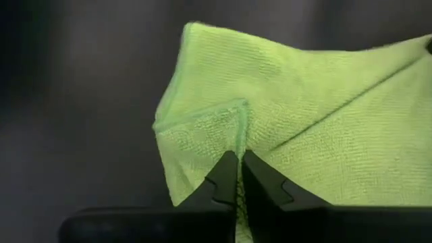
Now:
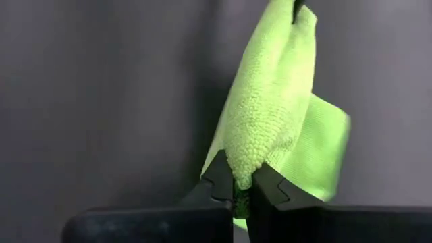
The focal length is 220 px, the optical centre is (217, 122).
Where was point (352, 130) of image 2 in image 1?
out of view
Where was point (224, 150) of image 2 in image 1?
on the gripper
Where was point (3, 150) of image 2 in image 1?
[117, 184]
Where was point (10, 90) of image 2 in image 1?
[127, 113]
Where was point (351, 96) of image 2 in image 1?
out of view
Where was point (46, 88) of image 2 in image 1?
hidden
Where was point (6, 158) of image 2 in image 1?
[119, 193]
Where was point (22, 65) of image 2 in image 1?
[139, 84]
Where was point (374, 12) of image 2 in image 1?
out of view
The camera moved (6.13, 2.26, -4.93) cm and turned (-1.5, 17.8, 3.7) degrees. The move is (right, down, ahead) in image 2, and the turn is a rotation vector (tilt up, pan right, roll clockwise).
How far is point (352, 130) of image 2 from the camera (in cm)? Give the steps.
Same point in image 1: out of view, so can't triangulate
Depth by eye ≈ 26.4 cm
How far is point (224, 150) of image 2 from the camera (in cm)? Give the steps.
Same point in image 1: it moves with the camera, so can't triangulate
Depth by eye ≈ 10.4 cm
